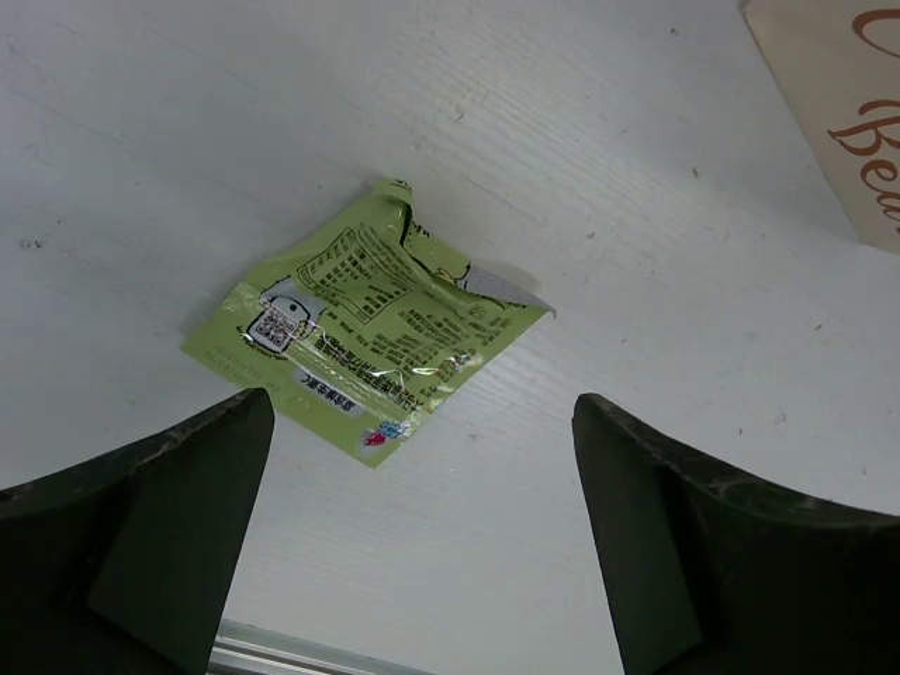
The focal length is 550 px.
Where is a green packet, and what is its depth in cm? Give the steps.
Location: (363, 324)
Edges: (294, 248), (437, 406)
Size in the image = √((437 - 294)² + (406 - 248)²) = 213 px
Real size ≈ 8.1 cm
Distance from the camera = focal length × real size / size in the image = 550 × 8.1 / 213 = 20.9 cm
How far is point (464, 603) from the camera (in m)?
0.27
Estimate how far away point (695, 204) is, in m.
0.20
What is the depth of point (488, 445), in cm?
23.2
